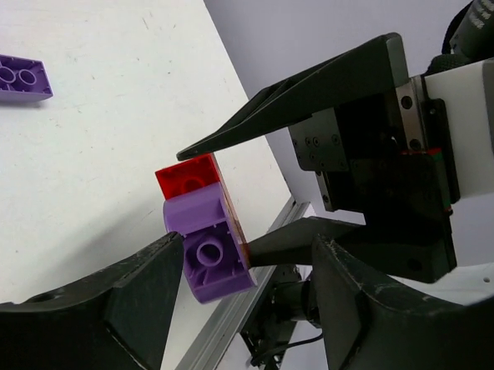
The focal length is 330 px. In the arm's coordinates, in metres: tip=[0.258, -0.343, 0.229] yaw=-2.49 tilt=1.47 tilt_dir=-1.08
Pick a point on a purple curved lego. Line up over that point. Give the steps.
Purple curved lego: pixel (207, 254)
Where the gripper would land: (198, 251)
Offset right in the image: about 0.008 m
Offset up in the image: about 0.001 m
Image right, in the arm's axes = (cos(yaw), sin(yaw)) = (cos(-2.49), sin(-2.49)) = (-0.795, -0.606)
Image up, in the arm's axes = (-sin(yaw), cos(yaw)) = (0.606, -0.795)
Move = offset right * image right + offset up * image up = 0.008 * (-0.795, -0.606) + 0.001 * (0.606, -0.795) = (-0.006, -0.006) m
New position = tip + move = (0.258, -0.343) + (-0.006, -0.006) = (0.252, -0.349) m
Distance to move = sqrt((-0.006)^2 + (-0.006)^2) = 0.008 m
Lined up before the move (within 0.02 m)? 0.008 < 0.02, so yes
